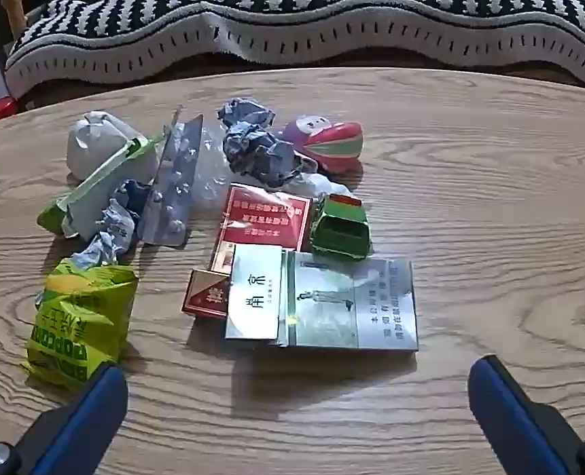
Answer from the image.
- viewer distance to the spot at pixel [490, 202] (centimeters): 31.1
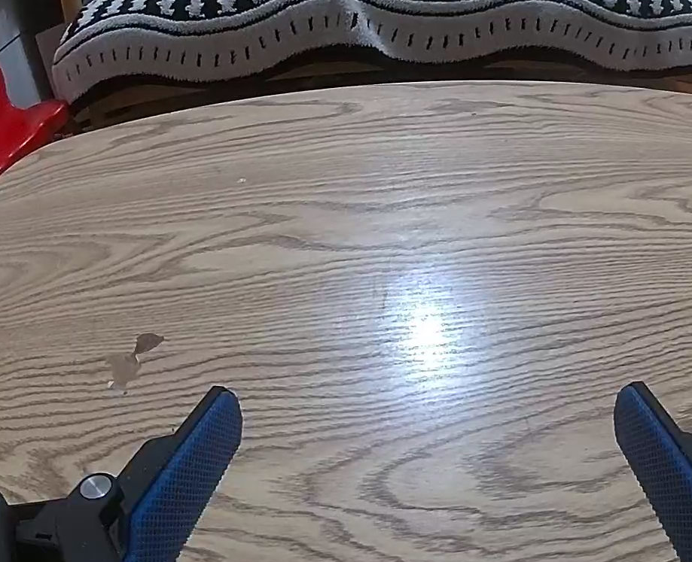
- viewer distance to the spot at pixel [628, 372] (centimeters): 21.2
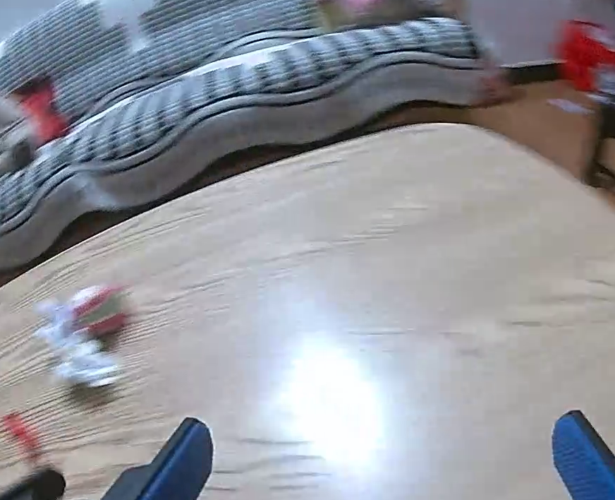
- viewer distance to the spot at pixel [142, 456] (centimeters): 27.6
